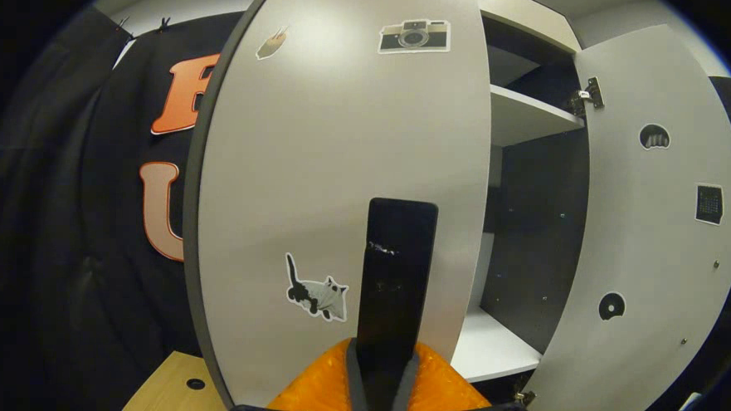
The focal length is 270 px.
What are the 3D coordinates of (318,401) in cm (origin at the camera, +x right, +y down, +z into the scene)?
(-1.6, 7.2, 6.3)

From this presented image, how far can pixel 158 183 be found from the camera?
0.158 m

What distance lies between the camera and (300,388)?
71 millimetres

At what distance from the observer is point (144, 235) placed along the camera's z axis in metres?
0.158

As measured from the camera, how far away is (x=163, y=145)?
0.159 metres

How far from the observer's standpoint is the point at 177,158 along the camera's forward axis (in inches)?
6.46

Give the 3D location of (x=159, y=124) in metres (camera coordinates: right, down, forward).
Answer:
(-0.164, -0.077, 0.156)

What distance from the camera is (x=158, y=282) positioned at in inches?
6.56

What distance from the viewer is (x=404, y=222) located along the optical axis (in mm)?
105

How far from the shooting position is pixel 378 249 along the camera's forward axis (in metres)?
0.108

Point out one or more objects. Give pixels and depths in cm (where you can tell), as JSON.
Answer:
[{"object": "black door handle", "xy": [396, 268], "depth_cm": 10.8}, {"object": "cabinet shelf", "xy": [528, 112]}]
